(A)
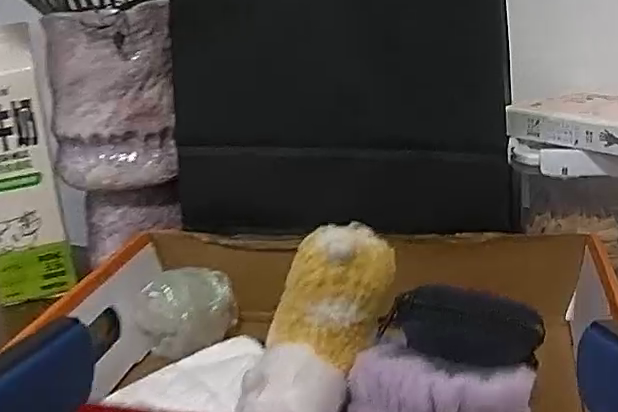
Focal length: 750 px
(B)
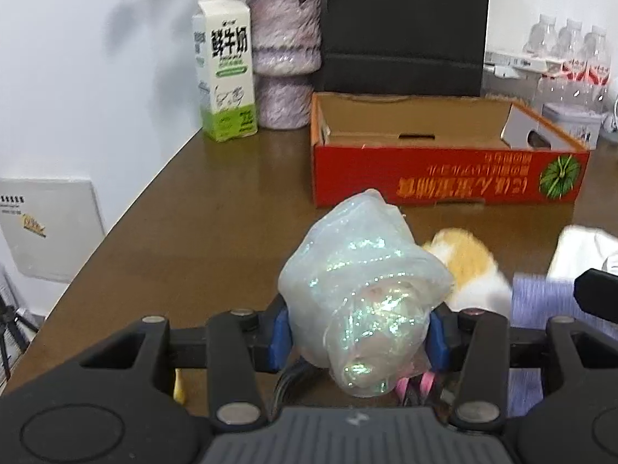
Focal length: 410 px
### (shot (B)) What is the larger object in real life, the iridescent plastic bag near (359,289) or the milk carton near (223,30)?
the milk carton

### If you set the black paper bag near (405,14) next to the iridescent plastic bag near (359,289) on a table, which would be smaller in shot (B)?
the iridescent plastic bag

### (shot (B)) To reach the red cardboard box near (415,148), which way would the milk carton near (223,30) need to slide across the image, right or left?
right

